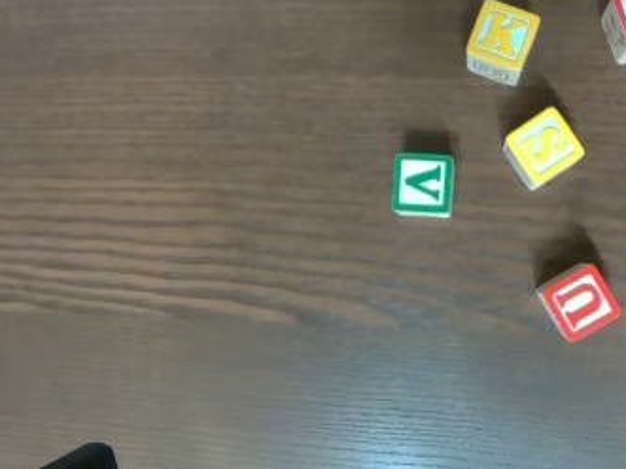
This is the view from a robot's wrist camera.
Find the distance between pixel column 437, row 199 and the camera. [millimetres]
The depth is 312 mm.

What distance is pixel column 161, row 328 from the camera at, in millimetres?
Looks like 381 mm.

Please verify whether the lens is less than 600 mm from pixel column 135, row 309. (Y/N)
Y.

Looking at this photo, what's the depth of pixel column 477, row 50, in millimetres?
About 311 mm.

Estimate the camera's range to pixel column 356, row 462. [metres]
The depth is 0.348 m.

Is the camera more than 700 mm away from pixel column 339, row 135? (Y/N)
N.

